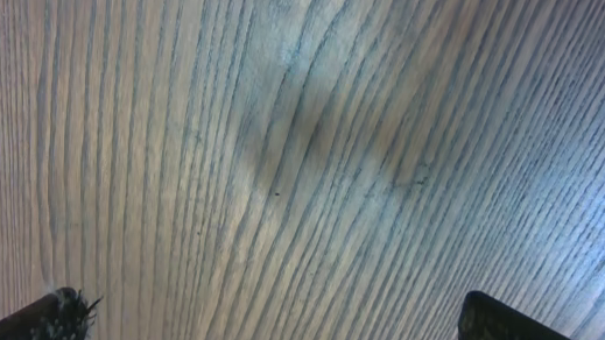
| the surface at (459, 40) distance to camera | 14.6 centimeters |
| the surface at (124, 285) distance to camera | 22.4 centimeters |
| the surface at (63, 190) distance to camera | 21.1 centimeters |
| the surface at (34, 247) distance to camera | 23.1 centimeters |
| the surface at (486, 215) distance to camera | 16.4 centimeters |
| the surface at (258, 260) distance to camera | 19.6 centimeters |
